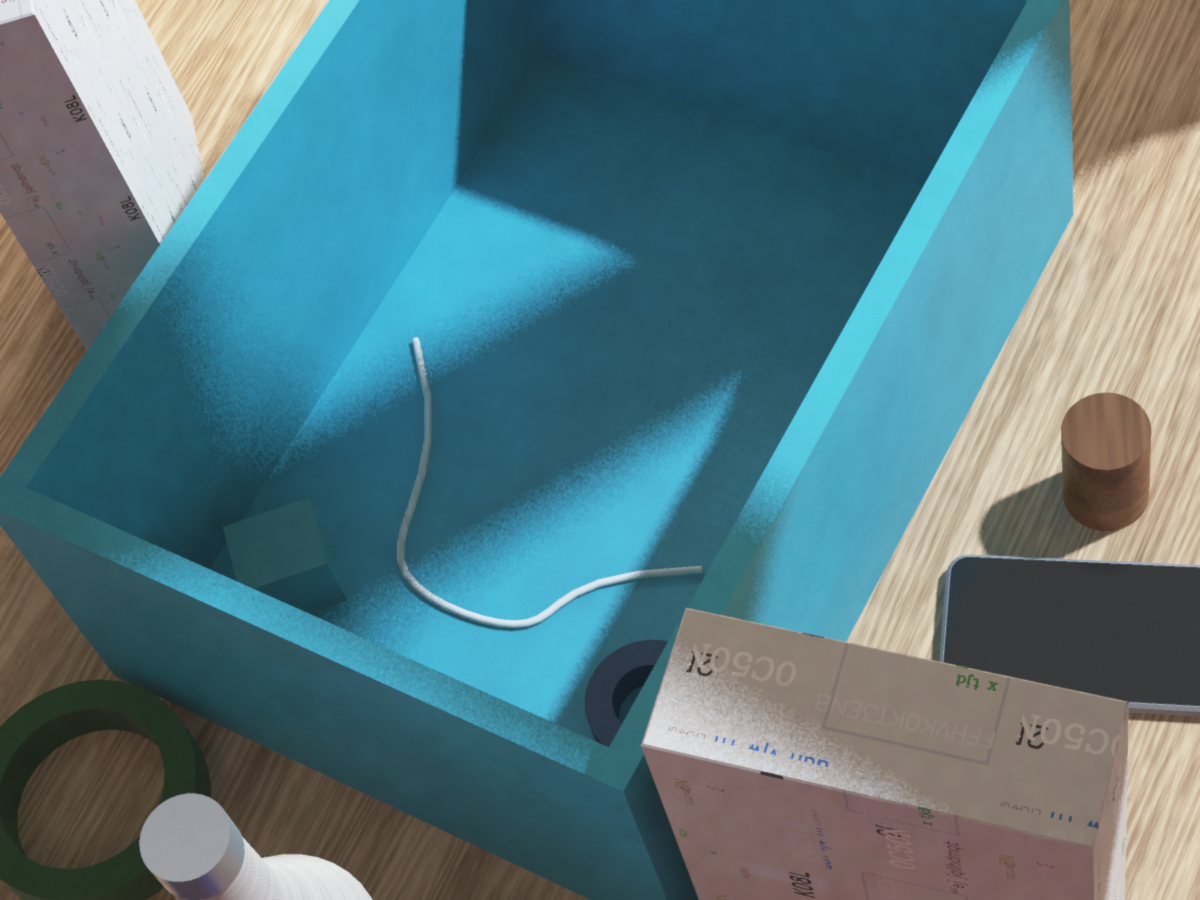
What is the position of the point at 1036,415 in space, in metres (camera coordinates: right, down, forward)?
(0.199, -0.016, 1.228)

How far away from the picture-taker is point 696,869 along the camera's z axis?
104.6 cm

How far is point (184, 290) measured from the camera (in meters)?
1.148

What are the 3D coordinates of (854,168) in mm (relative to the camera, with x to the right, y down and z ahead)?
(124, -137, 1308)

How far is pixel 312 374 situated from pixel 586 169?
175 millimetres

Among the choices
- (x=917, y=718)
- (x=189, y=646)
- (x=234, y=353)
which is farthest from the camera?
(x=234, y=353)

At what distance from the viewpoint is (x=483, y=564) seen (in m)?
1.234

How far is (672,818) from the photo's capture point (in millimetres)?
1001

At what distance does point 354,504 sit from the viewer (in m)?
1.260

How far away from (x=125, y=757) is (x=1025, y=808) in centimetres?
47.4

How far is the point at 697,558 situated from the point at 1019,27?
0.277 metres

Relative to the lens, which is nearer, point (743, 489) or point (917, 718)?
point (917, 718)

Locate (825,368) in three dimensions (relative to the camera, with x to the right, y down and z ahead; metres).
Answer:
(0.089, -0.032, 1.060)

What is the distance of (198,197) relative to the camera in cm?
115.3

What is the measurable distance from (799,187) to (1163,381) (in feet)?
0.669

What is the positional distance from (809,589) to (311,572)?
0.778 ft

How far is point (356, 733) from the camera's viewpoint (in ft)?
3.634

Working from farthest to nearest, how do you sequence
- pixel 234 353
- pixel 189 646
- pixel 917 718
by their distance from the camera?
pixel 234 353, pixel 189 646, pixel 917 718

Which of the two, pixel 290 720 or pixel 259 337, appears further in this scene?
pixel 259 337

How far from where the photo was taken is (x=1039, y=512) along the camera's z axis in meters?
1.204

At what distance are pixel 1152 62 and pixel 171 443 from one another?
1.680 ft

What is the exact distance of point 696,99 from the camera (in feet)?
4.381
